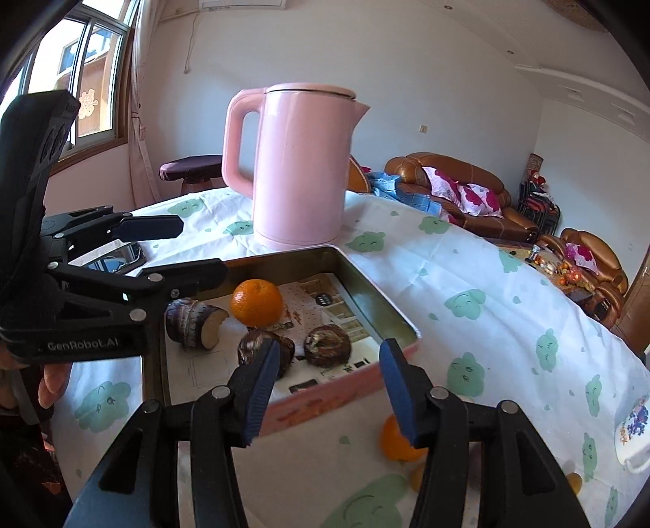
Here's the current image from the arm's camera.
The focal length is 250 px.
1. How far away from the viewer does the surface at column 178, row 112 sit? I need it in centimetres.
156.6cm.
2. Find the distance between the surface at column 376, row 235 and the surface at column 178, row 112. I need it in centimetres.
234.4cm.
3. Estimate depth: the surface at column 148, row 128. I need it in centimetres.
153.1cm.
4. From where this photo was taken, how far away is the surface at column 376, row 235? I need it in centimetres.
38.2cm.
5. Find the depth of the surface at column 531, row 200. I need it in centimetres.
267.2cm.
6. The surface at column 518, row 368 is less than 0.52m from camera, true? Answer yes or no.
Yes.
